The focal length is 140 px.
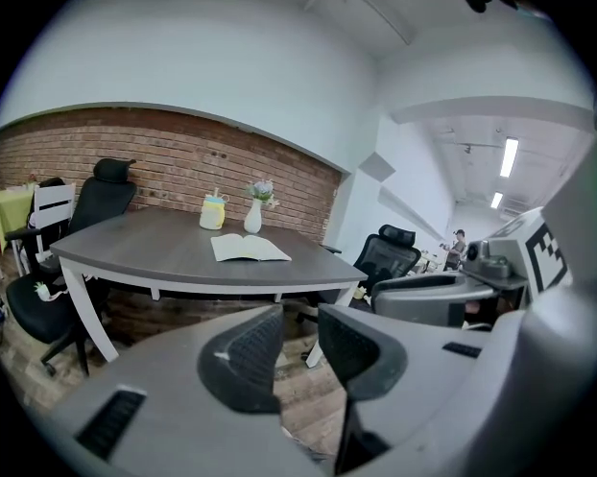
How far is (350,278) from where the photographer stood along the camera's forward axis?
1.917ft

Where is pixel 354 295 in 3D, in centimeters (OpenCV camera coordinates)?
(42.0, 42.7, 100.6)

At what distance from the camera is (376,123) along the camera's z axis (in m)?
0.976

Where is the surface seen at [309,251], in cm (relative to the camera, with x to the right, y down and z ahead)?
(5.9, 7.3, 77.3)

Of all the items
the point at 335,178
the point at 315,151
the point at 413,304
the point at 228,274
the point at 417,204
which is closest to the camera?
the point at 413,304

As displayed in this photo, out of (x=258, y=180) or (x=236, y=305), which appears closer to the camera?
(x=258, y=180)

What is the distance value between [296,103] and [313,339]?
1.820 meters

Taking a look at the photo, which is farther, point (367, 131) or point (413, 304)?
point (367, 131)

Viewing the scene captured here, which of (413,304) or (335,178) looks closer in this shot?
(413,304)

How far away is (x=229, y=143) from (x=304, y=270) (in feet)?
3.234

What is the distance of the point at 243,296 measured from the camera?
1.230m

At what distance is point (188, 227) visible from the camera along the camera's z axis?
1.936 feet

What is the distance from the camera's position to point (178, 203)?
0.816 m

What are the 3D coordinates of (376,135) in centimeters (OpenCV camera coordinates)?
(66.4, -87.6, 98.5)

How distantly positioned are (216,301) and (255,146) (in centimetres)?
130.4

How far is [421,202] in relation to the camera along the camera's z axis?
2.123 m

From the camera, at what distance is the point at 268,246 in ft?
2.155

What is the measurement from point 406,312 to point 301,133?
3.885 ft

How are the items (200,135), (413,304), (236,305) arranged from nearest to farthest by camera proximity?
(413,304) < (200,135) < (236,305)

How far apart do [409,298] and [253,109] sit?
1.160 meters

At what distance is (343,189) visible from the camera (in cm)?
131.2

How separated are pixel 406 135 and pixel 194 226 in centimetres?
264.1

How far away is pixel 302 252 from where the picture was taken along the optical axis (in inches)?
28.79
